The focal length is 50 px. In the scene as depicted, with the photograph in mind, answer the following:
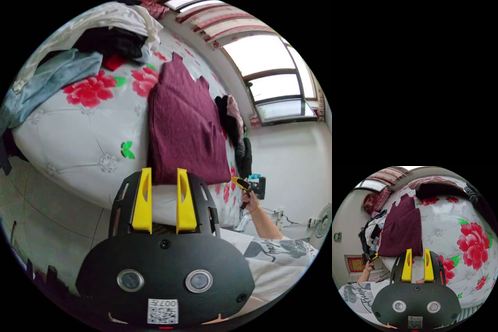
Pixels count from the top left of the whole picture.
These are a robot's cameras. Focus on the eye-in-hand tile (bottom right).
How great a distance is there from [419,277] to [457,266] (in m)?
0.182

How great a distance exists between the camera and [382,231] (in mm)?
531

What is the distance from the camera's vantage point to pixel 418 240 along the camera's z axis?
0.727 ft

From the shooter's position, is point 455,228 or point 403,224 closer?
point 455,228

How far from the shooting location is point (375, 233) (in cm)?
52.9

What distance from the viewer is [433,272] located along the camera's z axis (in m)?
0.066

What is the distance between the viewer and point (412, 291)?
1.61 inches

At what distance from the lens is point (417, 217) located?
24.1 cm

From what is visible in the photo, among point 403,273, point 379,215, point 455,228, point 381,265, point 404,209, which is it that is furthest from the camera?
point 381,265

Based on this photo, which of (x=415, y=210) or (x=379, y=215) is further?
(x=379, y=215)

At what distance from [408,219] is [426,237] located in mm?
170

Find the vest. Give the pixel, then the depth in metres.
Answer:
(403, 229), 0.281 metres

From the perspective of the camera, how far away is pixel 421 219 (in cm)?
23.9

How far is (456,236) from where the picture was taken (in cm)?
15.2

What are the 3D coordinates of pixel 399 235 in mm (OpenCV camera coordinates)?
(-104, -97, 296)

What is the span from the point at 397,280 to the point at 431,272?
50mm

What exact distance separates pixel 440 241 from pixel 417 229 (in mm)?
131

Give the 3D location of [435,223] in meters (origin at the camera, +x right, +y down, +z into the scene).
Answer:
(0.098, -0.131, 0.199)
